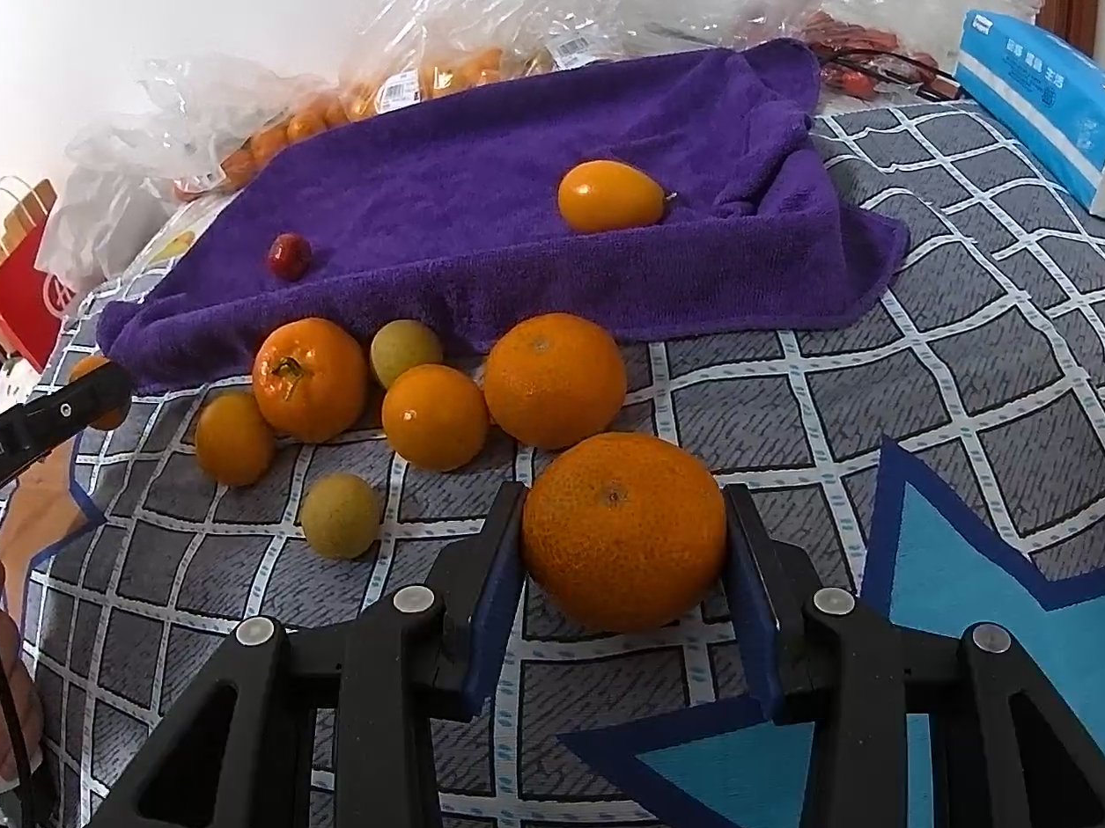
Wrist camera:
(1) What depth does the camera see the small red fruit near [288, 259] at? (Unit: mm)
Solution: 235 millimeters
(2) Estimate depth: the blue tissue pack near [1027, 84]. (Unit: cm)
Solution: 20.5 centimeters
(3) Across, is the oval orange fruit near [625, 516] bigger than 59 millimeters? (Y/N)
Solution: N
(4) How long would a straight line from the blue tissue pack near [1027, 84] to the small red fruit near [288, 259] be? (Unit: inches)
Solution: 15.9 inches
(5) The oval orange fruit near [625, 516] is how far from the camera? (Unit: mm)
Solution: 93 millimeters
